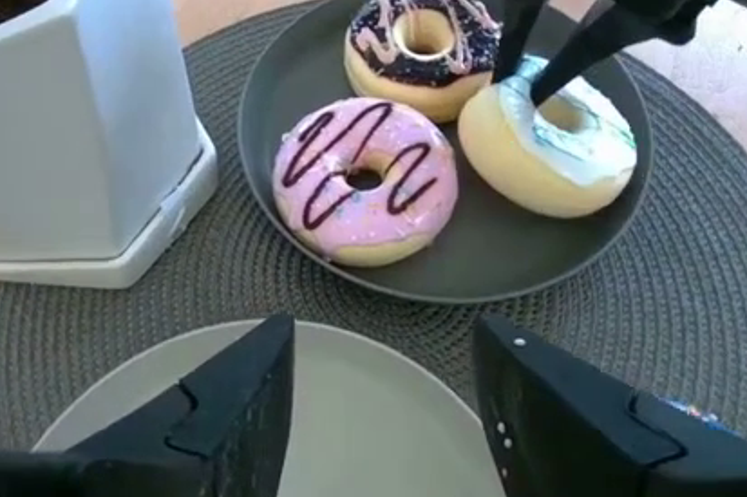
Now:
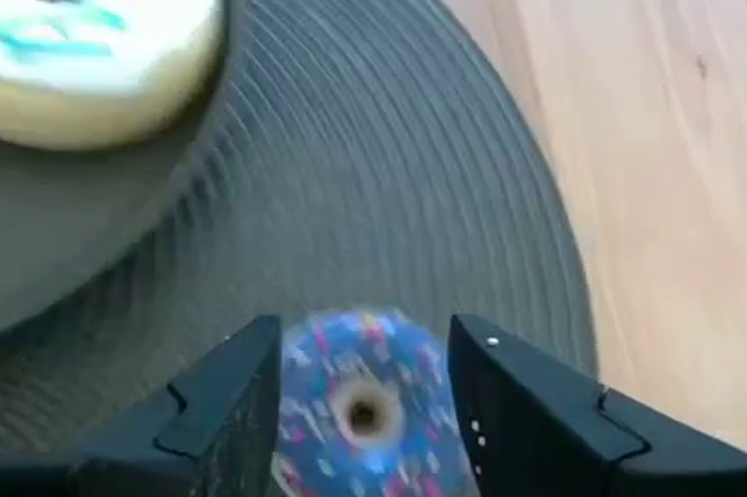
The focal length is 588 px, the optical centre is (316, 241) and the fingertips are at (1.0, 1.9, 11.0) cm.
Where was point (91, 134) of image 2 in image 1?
[549, 203]
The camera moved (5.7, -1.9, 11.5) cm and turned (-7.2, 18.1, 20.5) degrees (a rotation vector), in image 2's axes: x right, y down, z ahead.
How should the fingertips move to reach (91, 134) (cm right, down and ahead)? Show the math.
Same point in image 1: (549, 203)
Lens distortion: small
Corrected for the turn = (549, 203) rotated by (7.2, -18.1, -20.5) degrees = (319, 89)
Shift in x = 319 - 91 = 228 px
Pixels from centre = 319 - 316 = 3 px
Depth = (focal length · move right - pixels from centre · move ahead) / shift = (588 · 5.7 - 3 · 11.5) / 228 = (3351.6 - 34.5) / 228 = 3317.1 / 228 = 14.5 cm
Right of the camera = (x - centre x) · depth / focal length = (91 - 316) · 14.5 / 588 = -5.5 cm
Down from the camera = (y - centre y) · depth / focal length = (134 - 241) · 14.5 / 588 = -2.6 cm
Offset = (right, down, depth) - fingertips = (-5.5, -2.6, 14.5) - (1.0, 1.9, 11.0) = (-6.5, -4.5, 3.5) cm
Between the fingers? no
